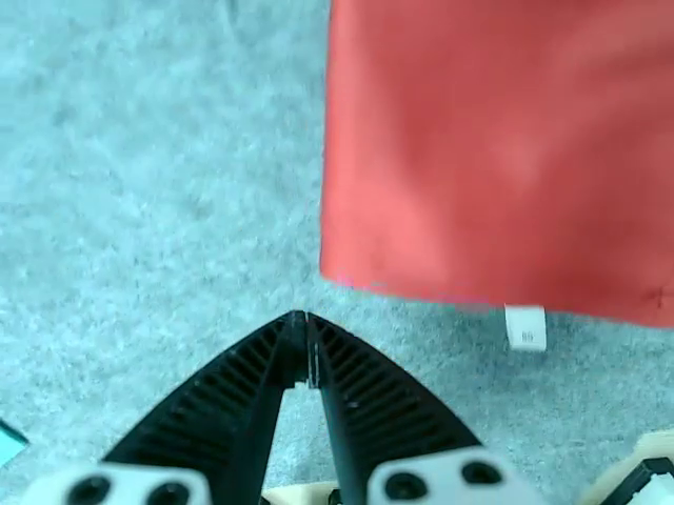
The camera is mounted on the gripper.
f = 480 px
Measured from the camera, the surface at x=357, y=183 is 19.6 centimetres away.
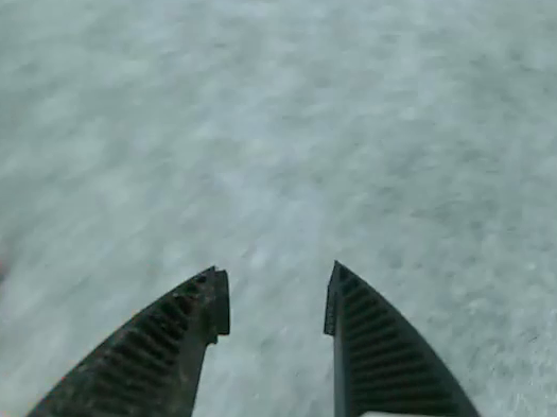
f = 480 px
Measured from the camera, the surface at x=266, y=230 is 22.9 centimetres away.
